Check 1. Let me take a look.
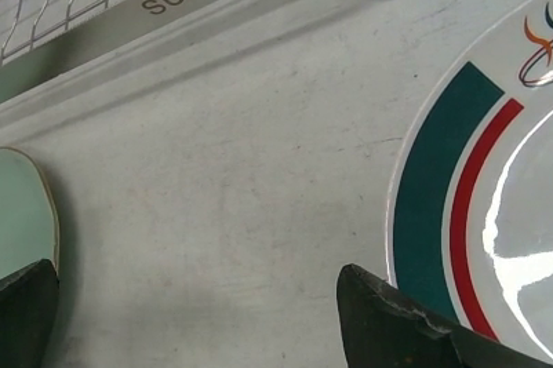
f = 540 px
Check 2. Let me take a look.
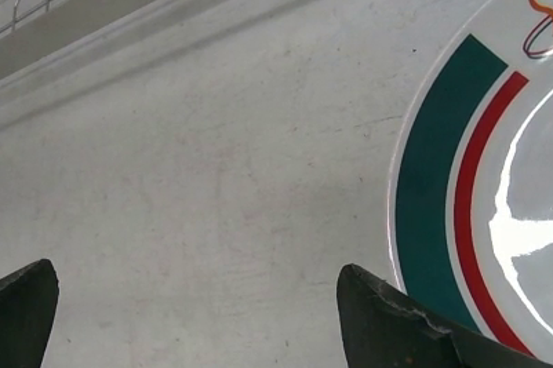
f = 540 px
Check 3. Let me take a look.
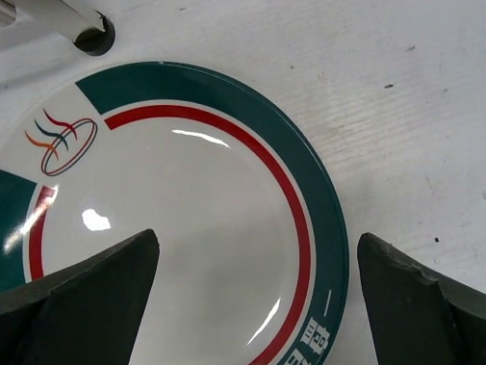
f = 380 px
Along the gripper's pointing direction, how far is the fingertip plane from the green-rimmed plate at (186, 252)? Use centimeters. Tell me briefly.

Something like 2.6 centimeters.

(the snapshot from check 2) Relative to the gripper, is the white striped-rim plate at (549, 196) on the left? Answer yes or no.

no

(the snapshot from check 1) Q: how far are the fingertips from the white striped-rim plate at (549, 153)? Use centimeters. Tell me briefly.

Around 15.2 centimeters, I'd say.

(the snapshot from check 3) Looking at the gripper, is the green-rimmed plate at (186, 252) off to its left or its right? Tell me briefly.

I'd say left.

